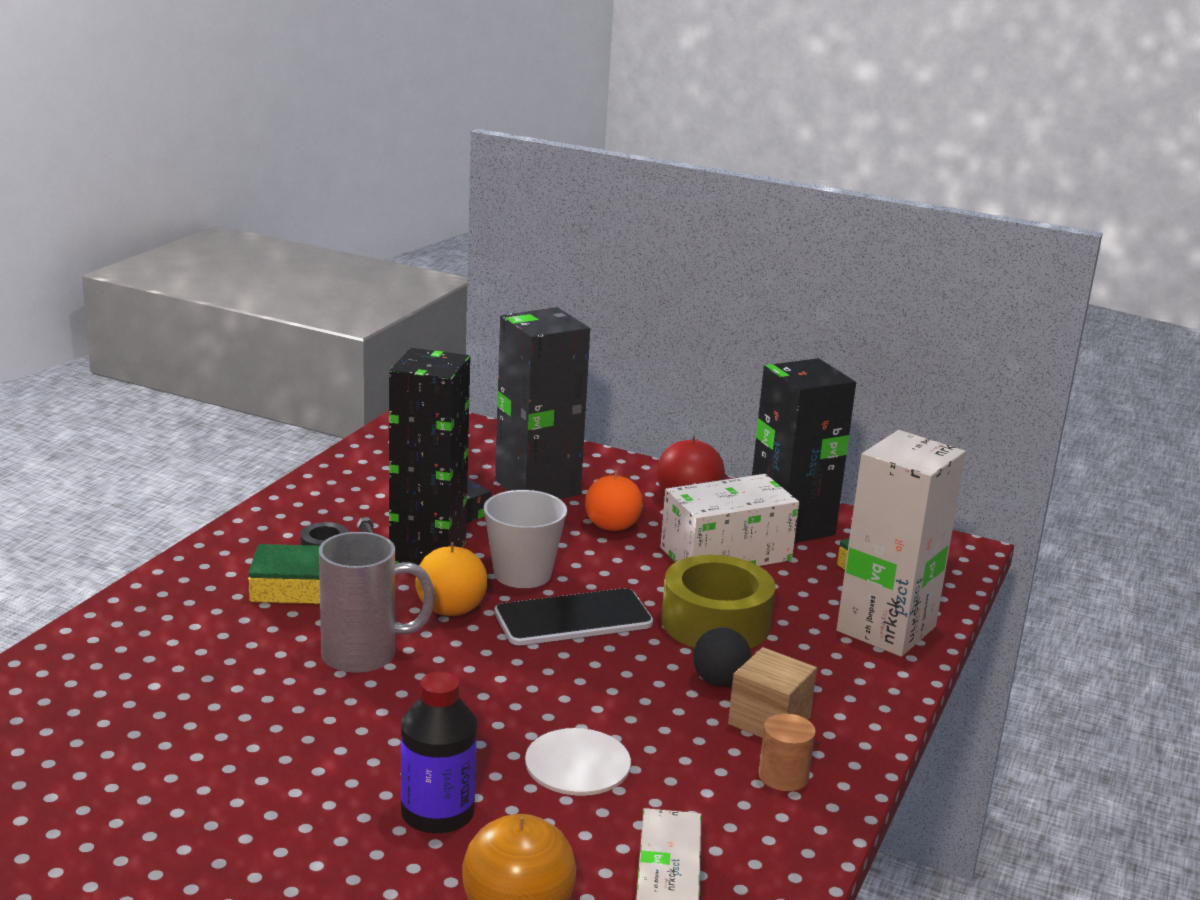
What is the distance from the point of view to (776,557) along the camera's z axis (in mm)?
1651

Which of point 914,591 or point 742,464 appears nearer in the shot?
point 914,591

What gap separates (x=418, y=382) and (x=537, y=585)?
0.804 feet

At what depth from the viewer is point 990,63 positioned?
442.5 centimetres

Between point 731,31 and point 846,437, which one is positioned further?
point 731,31

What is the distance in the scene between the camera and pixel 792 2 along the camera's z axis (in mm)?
4717

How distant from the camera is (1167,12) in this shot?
4108 millimetres

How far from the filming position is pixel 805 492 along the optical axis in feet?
5.50

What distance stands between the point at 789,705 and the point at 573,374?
1.712 ft

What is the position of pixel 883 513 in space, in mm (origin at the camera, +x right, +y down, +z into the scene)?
(270, 60, 1456)

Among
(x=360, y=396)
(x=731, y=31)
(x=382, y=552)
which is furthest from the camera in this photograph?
(x=731, y=31)

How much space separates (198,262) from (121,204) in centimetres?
24.1

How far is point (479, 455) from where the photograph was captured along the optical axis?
186.1 centimetres

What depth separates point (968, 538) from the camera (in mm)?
1734

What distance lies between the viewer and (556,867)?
1093mm

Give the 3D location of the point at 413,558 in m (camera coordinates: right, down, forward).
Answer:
(-0.195, 0.113, 1.598)

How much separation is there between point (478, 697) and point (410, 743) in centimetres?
20.6
